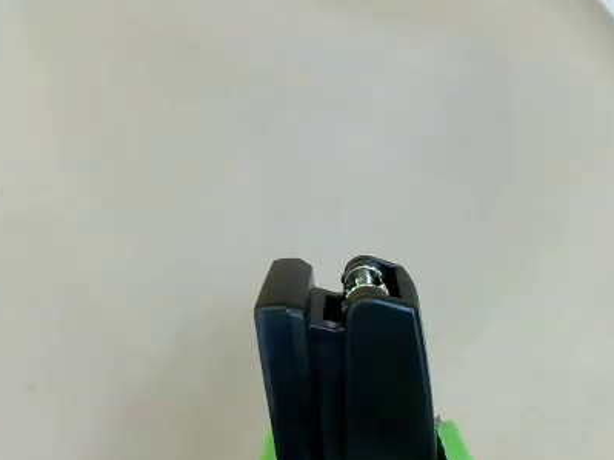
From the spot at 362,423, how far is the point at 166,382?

16 cm

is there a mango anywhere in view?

no, no mango here

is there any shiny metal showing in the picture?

yes, there's a small shiny metal part near the top of the black thing.

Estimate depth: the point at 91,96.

26 cm

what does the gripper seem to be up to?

maybe holding a black object over a pale surface

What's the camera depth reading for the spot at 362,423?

11 cm

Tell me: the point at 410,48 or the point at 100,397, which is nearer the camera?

the point at 100,397

